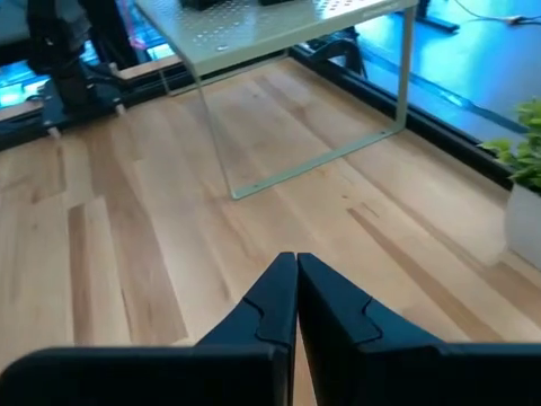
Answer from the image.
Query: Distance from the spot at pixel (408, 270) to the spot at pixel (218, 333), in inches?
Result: About 10.7 in
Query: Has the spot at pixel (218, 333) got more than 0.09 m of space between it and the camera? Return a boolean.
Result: False
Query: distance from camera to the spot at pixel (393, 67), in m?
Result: About 2.520 m
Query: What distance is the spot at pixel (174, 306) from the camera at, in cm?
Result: About 30.7 cm
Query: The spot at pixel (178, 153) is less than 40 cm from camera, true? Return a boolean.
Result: False
